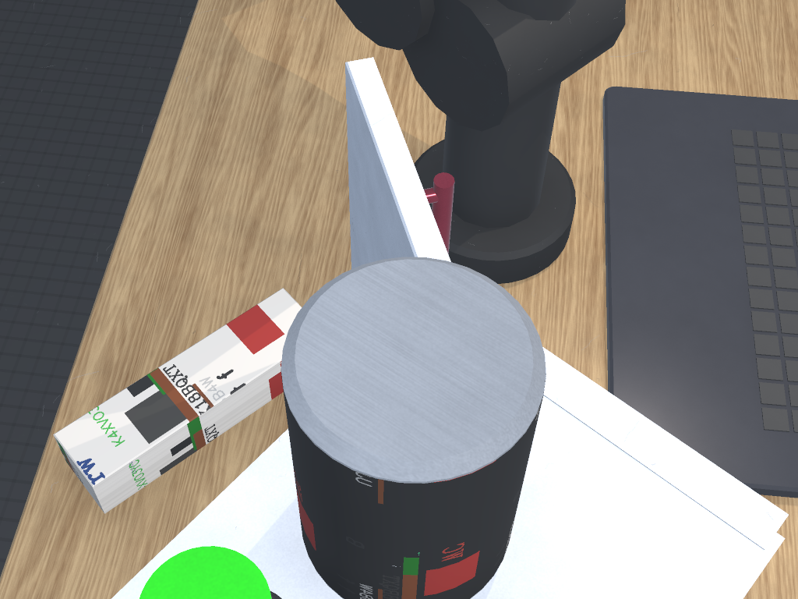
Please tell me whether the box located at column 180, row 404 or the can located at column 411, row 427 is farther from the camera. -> box
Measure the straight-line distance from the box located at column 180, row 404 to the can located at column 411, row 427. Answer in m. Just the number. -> 0.417
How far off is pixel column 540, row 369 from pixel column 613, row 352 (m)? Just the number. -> 0.450
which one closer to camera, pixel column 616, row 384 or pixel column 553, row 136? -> pixel column 616, row 384
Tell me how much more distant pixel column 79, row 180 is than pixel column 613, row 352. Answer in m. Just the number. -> 0.962
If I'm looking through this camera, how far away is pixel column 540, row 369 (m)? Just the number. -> 0.313
